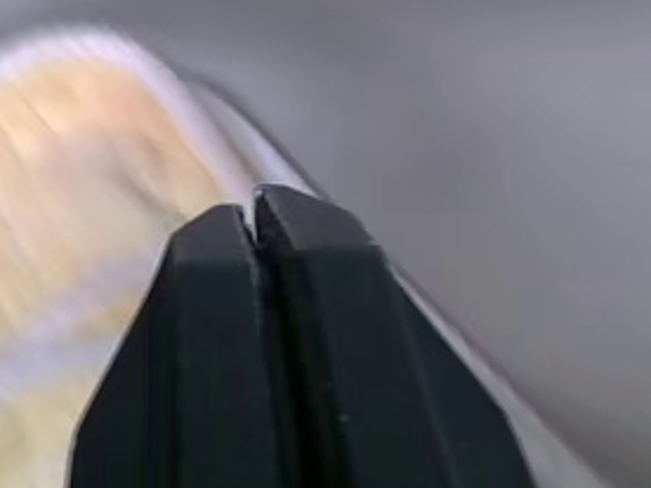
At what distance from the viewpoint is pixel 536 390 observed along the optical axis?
18.5 centimetres

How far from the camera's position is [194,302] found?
72 millimetres

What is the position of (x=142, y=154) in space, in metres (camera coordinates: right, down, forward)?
(-0.049, -0.024, 0.247)

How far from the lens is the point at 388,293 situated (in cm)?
7.4

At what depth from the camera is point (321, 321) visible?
2.76 inches

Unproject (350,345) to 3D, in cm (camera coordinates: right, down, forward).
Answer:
(0.2, 0.7, 6.9)

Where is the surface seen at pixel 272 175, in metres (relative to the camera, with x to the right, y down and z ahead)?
(-0.013, -0.017, 0.234)

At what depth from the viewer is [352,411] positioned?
0.064m

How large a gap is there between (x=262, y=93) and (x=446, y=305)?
3.92 inches

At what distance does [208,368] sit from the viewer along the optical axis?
6.7cm

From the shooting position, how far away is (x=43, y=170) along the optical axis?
253 millimetres

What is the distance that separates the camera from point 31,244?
23.8cm

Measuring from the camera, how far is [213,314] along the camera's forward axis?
0.234ft
